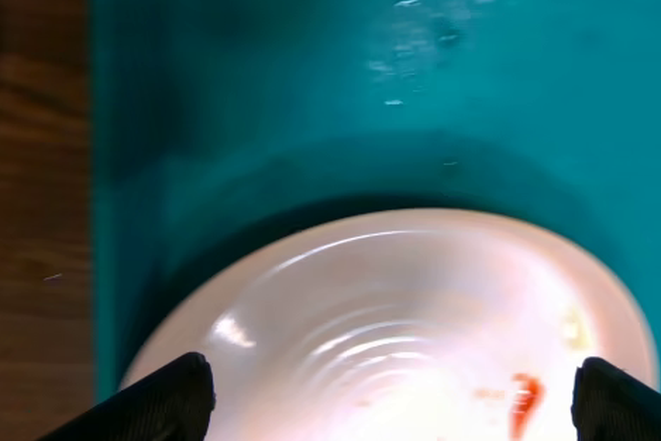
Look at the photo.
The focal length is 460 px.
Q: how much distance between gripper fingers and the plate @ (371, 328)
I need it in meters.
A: 0.063
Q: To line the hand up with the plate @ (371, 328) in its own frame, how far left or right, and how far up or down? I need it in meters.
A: 0.007 to the left; 0.032 down
